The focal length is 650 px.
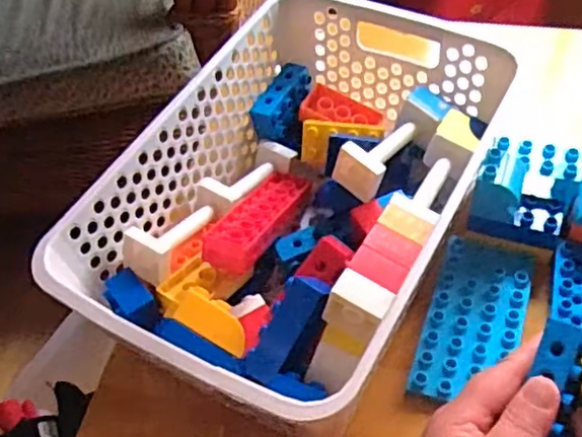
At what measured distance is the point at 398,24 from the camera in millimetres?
493

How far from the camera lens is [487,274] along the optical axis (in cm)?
45.7

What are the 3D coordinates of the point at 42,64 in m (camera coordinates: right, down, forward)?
(-0.303, -0.188, 0.806)

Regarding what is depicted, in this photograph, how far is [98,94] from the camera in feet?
2.753

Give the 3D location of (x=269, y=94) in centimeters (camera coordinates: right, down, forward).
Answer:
(-1.8, -10.0, 52.9)

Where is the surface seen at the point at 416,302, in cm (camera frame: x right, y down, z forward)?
(8.8, 5.9, 45.8)

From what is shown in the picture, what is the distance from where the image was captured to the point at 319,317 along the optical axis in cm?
37.8

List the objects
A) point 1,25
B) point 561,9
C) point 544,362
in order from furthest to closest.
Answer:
point 561,9 > point 1,25 > point 544,362

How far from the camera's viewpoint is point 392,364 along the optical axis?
1.410ft

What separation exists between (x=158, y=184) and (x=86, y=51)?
1.358ft

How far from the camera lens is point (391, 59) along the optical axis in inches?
20.49

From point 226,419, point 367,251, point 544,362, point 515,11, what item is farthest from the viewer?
point 515,11

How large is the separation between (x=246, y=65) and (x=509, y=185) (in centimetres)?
21.7

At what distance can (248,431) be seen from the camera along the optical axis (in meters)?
0.420

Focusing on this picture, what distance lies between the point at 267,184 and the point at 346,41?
13.4cm

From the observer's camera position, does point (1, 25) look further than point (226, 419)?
Yes

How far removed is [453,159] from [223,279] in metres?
0.176

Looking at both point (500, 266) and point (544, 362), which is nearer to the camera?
point (544, 362)

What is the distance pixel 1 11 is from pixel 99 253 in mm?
561

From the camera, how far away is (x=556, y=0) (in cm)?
129.6

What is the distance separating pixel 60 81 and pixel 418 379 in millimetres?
603

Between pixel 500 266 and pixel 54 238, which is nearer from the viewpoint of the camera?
pixel 54 238

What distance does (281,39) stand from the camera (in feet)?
1.745
